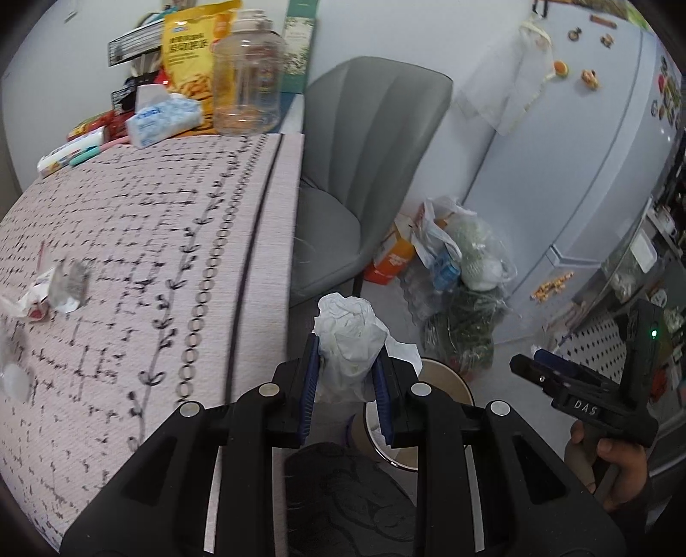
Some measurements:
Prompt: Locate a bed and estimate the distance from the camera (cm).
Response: Can't see any bed

Prompt: The crumpled white tissue at [350, 339] is how far from pixel [253, 132] (cm)? Just the number.
Response: 41.0

Prompt: How far would I have to move to get from pixel [383, 66] to the trash bin at [446, 381] in a straight line (cm)? Just the number.
Response: 83.0

